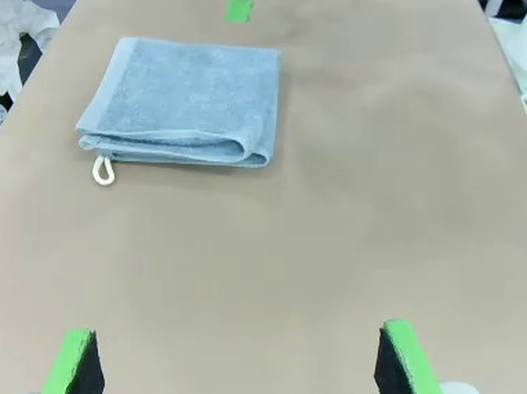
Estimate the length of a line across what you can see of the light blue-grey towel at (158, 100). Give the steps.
True size ≈ 19.8 cm
Edges: (94, 96), (276, 110)
Apparent size = sqrt((276 - 94)^2 + (110 - 96)^2) = 183 px
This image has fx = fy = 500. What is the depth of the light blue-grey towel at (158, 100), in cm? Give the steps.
Distance = focal length * true size / apparent size = 500 * 19.8 / 183 = 54.1 cm
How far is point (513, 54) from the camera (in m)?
0.812
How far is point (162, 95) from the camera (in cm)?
52.5
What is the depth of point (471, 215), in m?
0.446
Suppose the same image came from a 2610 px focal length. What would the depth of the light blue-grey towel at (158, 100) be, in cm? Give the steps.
Distance = focal length * true size / apparent size = 2610 * 19.8 / 183 = 282.4 cm
